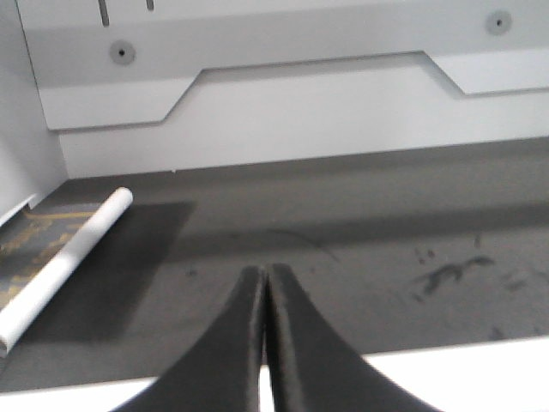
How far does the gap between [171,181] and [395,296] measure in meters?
0.616

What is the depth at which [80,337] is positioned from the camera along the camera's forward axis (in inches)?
17.67

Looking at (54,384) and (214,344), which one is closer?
(214,344)

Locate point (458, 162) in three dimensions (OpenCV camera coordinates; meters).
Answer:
(0.424, -0.056, 0.920)

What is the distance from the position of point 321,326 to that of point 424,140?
105.5cm

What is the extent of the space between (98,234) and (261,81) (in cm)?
52.4

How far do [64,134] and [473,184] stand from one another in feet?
2.945

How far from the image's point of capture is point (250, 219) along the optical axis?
715 millimetres

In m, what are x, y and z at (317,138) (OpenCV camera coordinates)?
(0.133, -0.123, 1.038)

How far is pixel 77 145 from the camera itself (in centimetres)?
100.9

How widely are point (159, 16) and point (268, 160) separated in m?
0.408

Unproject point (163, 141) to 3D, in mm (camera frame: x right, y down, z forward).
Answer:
(-244, -114, 1019)

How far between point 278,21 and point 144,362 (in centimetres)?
76.1

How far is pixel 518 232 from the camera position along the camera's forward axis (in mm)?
601

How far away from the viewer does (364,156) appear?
101.9 cm

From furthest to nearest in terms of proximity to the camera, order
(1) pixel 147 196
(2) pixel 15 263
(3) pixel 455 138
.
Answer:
(3) pixel 455 138, (1) pixel 147 196, (2) pixel 15 263

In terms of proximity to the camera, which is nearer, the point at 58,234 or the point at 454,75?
the point at 58,234

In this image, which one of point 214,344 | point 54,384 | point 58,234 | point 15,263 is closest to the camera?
point 214,344

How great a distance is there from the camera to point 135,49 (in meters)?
0.927

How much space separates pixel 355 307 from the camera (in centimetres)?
46.2

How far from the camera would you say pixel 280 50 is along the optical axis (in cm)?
94.6

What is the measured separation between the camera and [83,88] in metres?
0.947

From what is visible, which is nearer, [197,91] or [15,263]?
[15,263]
